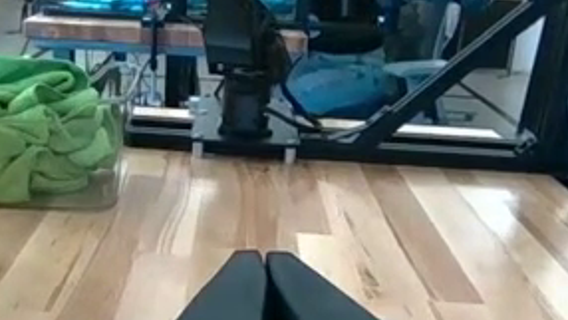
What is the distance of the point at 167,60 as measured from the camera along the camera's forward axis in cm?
208.8

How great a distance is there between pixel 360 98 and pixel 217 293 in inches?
93.72

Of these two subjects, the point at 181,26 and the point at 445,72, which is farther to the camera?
the point at 181,26

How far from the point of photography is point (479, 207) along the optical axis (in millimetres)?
677

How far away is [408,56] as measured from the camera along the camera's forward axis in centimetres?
234.4

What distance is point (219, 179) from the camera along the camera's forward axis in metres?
0.681

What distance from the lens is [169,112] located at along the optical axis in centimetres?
86.7

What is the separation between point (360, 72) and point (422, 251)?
1.914 metres

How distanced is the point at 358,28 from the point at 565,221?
153.8 cm

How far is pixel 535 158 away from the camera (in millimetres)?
799

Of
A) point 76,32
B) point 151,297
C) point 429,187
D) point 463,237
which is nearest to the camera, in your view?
point 151,297

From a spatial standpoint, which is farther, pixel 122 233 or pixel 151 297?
pixel 122 233

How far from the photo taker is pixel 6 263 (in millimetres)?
472

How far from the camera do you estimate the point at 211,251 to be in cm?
53.0

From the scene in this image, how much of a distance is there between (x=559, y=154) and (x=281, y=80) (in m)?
0.339

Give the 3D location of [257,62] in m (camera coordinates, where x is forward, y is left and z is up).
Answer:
(0.719, 0.032, 0.108)

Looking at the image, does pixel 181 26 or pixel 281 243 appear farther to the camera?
pixel 181 26

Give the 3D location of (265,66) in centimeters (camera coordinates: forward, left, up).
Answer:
(72.7, 2.3, 10.4)

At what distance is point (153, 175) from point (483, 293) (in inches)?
13.60

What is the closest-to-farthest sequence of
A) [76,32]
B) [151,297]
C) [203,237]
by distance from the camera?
1. [151,297]
2. [203,237]
3. [76,32]

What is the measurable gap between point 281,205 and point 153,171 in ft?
0.499

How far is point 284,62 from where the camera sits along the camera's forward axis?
29.17 inches

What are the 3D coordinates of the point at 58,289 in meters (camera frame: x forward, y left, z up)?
(0.447, 0.163, -0.093)
